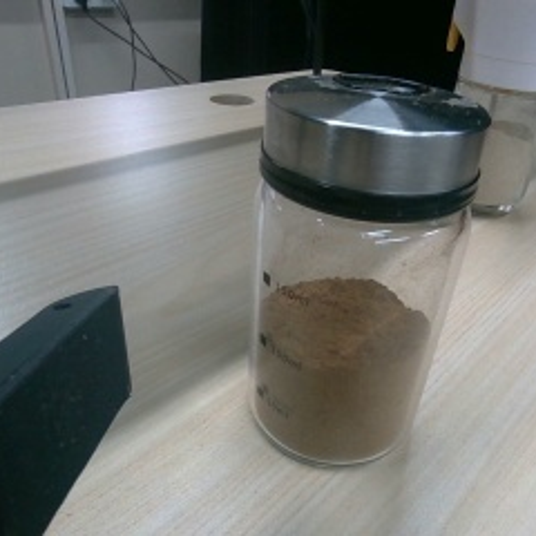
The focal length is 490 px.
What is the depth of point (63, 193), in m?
0.294
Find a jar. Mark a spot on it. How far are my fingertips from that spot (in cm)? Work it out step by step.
Where the fingertips would meet: pixel (351, 295), depth ≈ 11.2 cm
Jar: pixel (371, 139), depth ≈ 10.9 cm
Forward = object depth - fingertip depth = 10.9 - 11.2 = -0.3 cm
Right of the fingertips ≈ 0.4 cm
Down from the fingertips ≈ -3.5 cm
Total distance = √(forward² + right² + down²) = √((-0.3)² + 0.4² + (-3.5)²) = 3.5 cm
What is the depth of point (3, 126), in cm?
39.1
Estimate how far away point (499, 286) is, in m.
0.259
